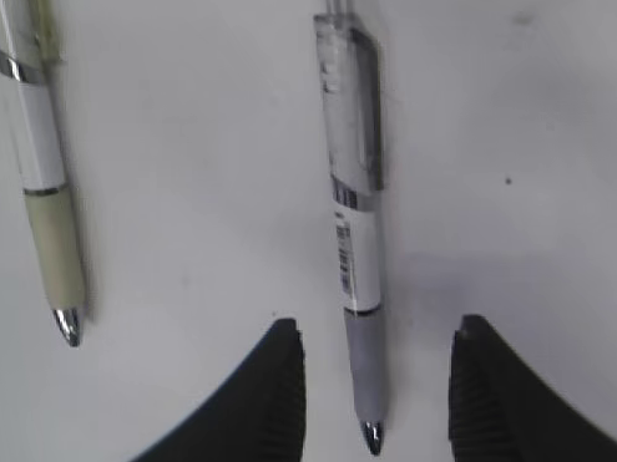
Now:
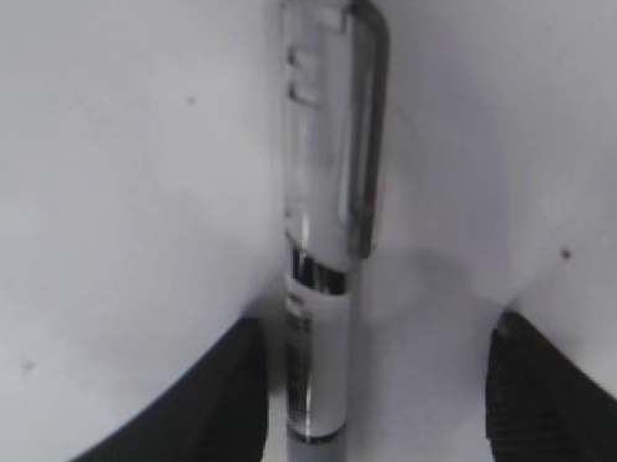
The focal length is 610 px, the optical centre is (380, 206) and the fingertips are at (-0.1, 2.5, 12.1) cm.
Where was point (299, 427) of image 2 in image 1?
[349, 305]
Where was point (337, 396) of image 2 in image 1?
[371, 283]
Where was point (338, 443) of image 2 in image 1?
[376, 320]
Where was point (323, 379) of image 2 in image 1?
[360, 269]
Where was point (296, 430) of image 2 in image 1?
[348, 307]
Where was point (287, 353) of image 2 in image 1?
[338, 255]
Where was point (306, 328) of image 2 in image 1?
[347, 234]
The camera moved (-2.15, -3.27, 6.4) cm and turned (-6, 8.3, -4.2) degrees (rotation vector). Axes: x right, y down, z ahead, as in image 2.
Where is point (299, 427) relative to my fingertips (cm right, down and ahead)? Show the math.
Match in image 1: (349, 305)
Lens distortion: small
Corrected for the turn = (349, 305) rotated by (6, -8.3, 4.2) degrees = (255, 236)
Shift in y = 236 − 427 = -191 px
Pixels from centre = 236 − 206 = 30 px
Depth = (focal length × move down − pixels from centre × move ahead) ÷ shift = (610 × (-3.27) − 30 × 6.4) ÷ (-191) = (-1994.7 − 192) ÷ (-191) = -2186.7 ÷ (-191) = 11.4 cm
Right of the camera = (x − centre x) × depth ÷ focal length = (299 − 380) × 11.4 ÷ 610 = -1.5 cm
Down from the camera = (y − centre y) × depth ÷ focal length = (427 − 206) × 11.4 ÷ 610 = 4.1 cm
Offset = (right, down, depth) − fingertips = (-1.5, 4.1, 11.4) − (-0.1, 2.5, 12.1) = (-1.4, 1.6, -0.7) cm
Between the fingers? maybe
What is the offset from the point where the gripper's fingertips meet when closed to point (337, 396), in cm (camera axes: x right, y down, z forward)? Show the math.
Match in image 1: (371, 283)
Lens distortion: small
Corrected for the turn = (371, 283) rotated by (6, -8.3, 4.2) degrees = (279, 215)
Shift in y = 215 − 396 = -181 px
Pixels from centre = 215 − 206 = 9 px
Depth = (focal length × move down − pixels from centre × move ahead) ÷ shift = (610 × (-3.27) − 9 × 6.4) ÷ (-181) = (-1994.7 − 57.6) ÷ (-181) = -2052.3 ÷ (-181) = 11.3 cm
Right of the camera = (x − centre x) × depth ÷ focal length = (337 − 380) × 11.3 ÷ 610 = -0.8 cm
Down from the camera = (y − centre y) × depth ÷ focal length = (396 − 206) × 11.3 ÷ 610 = 3.5 cm
Offset = (right, down, depth) − fingertips = (-0.8, 3.5, 11.3) − (-0.1, 2.5, 12.1) = (-0.7, 1.0, -0.8) cm
Between the fingers? yes
